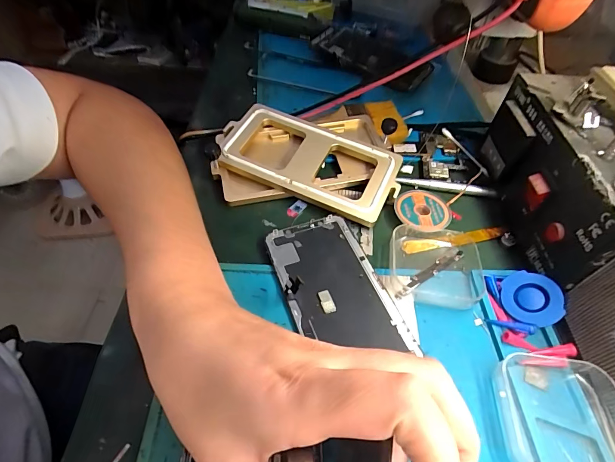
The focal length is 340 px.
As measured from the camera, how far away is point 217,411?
0.447 ft

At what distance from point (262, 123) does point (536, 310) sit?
266 millimetres

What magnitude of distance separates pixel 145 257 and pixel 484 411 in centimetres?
21.1

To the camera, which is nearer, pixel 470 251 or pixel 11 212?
pixel 470 251

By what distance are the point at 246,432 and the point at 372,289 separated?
13.4 cm

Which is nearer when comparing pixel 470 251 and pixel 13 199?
pixel 470 251

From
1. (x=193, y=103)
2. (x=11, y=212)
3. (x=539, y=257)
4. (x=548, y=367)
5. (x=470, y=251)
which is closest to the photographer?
(x=548, y=367)

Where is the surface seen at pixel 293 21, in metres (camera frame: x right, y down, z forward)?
(-0.020, -0.288, 0.480)

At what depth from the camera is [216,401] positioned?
0.136 m

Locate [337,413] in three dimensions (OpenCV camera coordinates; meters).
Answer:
(0.010, 0.062, 0.117)

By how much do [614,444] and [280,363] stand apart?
0.194 m

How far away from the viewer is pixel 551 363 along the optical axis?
0.685ft

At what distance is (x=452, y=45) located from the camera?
0.813ft

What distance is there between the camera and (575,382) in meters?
0.203

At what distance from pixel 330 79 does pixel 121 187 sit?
1.121ft

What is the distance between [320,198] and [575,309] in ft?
0.622

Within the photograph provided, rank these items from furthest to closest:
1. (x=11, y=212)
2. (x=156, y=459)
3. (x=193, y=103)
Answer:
(x=11, y=212)
(x=193, y=103)
(x=156, y=459)

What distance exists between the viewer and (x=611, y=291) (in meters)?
0.201

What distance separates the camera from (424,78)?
430mm

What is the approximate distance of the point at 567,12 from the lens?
0.211 m

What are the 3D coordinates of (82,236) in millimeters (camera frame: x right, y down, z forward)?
(-791, 20, 1206)

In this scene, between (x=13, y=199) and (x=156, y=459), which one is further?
(x=13, y=199)

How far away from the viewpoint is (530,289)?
23.3cm
